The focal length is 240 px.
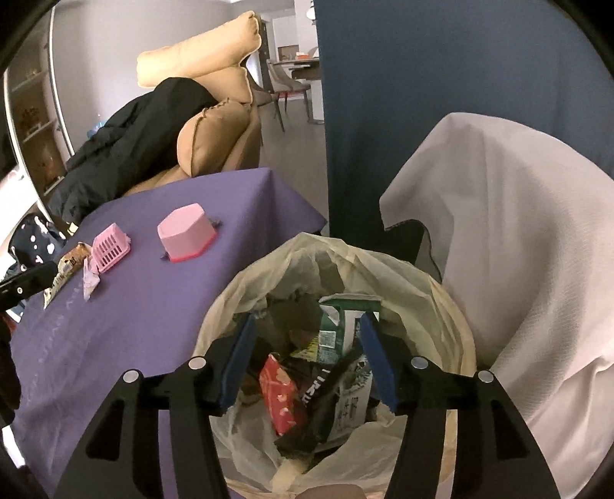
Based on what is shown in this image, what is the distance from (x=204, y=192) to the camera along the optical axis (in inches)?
13.46

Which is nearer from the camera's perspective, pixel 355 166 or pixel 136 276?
pixel 136 276

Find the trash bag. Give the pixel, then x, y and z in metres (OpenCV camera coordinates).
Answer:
(388, 261), at (0.078, 0.003, 0.220)

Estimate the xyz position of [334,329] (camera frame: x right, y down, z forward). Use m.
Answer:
(0.024, 0.063, 0.203)

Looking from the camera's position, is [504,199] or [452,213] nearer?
[504,199]

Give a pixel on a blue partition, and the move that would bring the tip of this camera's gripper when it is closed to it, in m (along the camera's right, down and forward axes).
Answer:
(422, 96), offset (0.145, -0.241, 0.093)

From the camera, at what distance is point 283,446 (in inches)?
4.88

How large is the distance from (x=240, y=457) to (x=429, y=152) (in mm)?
371

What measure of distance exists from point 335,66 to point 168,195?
0.34 metres

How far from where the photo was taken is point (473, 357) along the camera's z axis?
0.12 metres

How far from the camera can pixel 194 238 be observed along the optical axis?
0.23 metres

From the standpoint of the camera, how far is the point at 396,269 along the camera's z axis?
0.699ft

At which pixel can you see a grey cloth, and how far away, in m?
(499, 230), 0.120 m

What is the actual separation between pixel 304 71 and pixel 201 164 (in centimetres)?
240.1

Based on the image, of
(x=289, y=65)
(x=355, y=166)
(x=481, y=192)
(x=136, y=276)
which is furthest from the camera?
(x=289, y=65)

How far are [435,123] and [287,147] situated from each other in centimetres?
200.9

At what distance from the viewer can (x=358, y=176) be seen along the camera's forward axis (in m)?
0.34

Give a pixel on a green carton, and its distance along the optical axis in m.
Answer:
[338, 330], 0.200 m

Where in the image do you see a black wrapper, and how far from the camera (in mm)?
(326, 399), 168 mm

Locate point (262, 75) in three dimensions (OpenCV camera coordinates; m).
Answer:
(-0.683, -2.769, 2.770)

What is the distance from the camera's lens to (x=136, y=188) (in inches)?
20.28

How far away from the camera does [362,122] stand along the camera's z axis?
0.27 m

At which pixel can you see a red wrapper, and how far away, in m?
(278, 399), 0.159 m
